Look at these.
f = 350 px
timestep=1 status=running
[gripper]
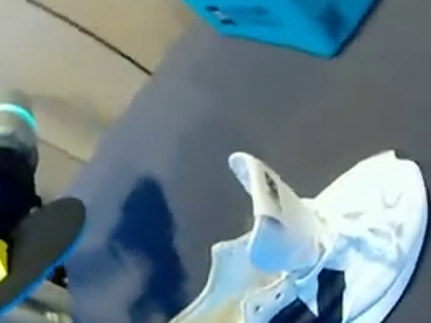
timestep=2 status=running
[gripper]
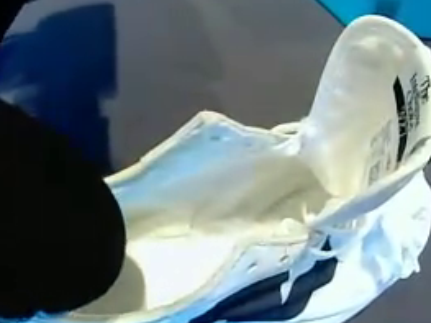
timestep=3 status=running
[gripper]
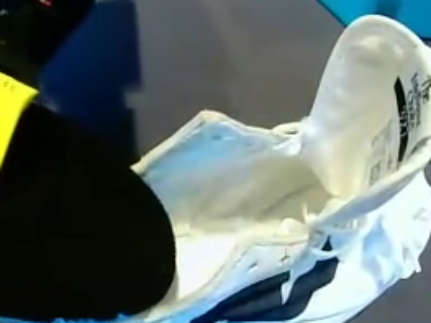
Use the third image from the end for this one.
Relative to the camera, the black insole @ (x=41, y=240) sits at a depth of 23.6 centimetres.
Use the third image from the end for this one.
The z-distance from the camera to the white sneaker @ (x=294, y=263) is 22.1 centimetres.
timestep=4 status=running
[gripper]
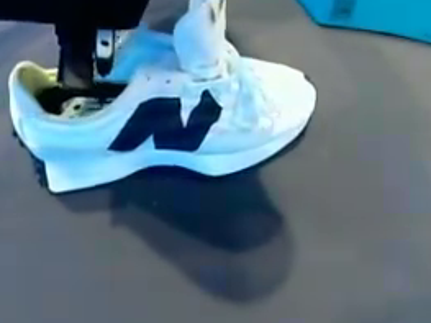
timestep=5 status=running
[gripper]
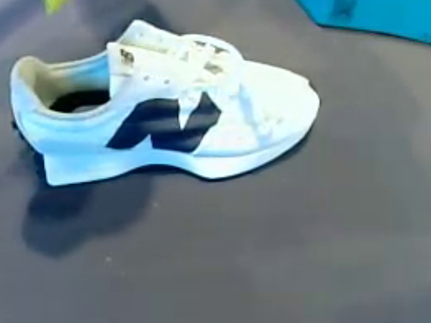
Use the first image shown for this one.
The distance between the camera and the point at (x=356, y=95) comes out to 40.7 centimetres.
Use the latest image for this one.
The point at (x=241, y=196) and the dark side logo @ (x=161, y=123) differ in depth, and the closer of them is the dark side logo @ (x=161, y=123).
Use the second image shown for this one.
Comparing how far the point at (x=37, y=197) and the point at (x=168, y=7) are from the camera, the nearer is the point at (x=37, y=197).
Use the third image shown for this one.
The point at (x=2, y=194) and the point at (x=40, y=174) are 1.7 centimetres apart.
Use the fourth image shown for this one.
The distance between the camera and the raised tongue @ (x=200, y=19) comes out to 21.8 centimetres.
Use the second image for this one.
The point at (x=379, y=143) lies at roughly 13.0 centimetres from the camera.
